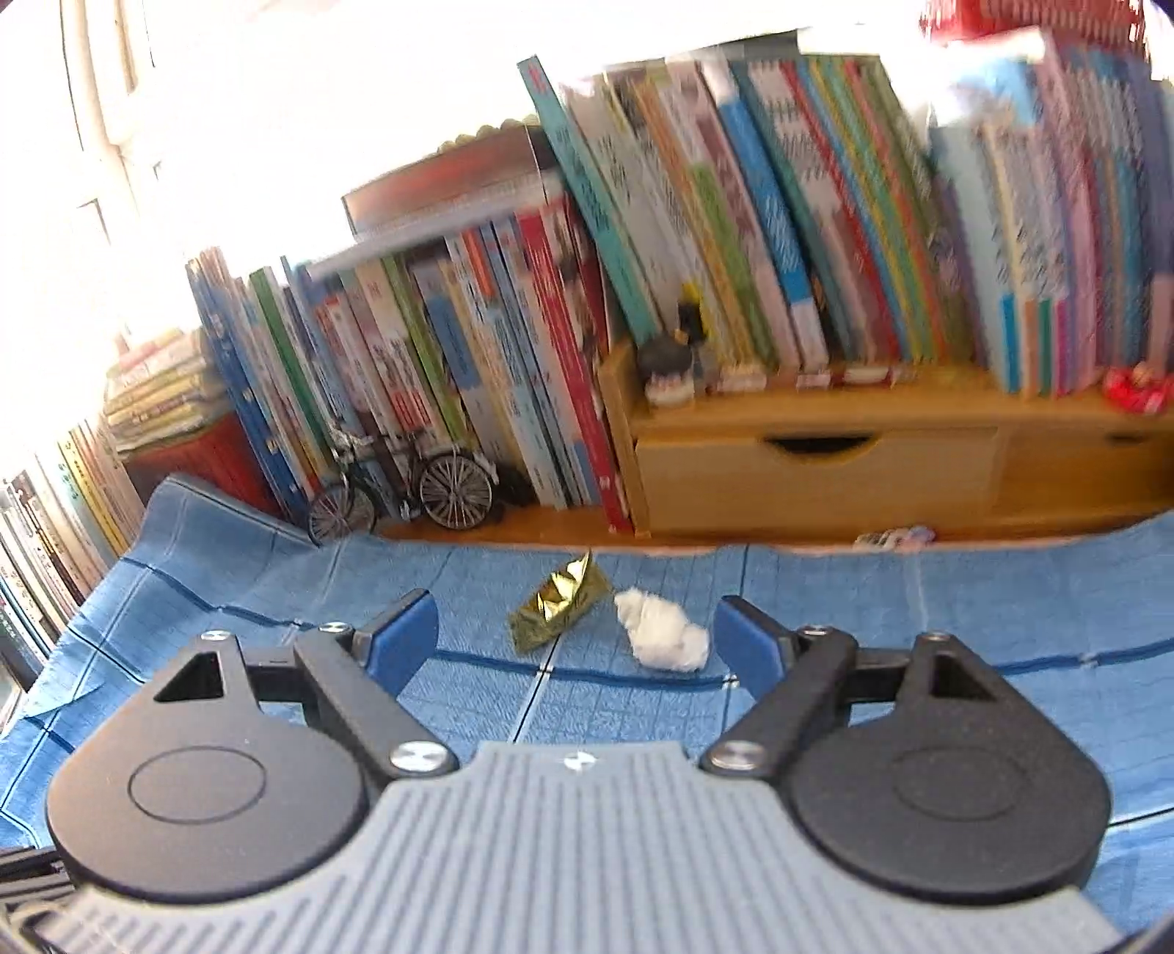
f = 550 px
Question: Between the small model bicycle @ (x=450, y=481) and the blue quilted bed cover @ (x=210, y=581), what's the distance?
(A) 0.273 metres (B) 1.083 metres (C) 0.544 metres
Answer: (A) 0.273 metres

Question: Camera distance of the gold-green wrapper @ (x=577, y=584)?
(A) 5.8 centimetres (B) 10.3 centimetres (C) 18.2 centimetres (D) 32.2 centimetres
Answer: (D) 32.2 centimetres

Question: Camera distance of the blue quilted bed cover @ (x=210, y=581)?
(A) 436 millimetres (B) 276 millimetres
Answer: (A) 436 millimetres

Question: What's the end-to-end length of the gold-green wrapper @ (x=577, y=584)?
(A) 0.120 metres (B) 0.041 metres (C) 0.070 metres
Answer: (C) 0.070 metres

